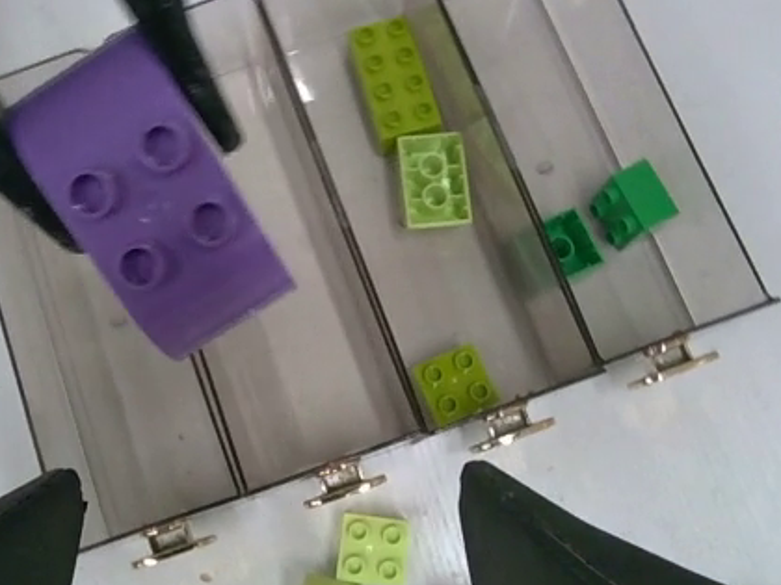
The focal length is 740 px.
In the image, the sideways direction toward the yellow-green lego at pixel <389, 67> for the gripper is right.
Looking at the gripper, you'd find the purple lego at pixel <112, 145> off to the left in this shot.
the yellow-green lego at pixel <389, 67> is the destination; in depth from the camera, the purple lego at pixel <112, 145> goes farther
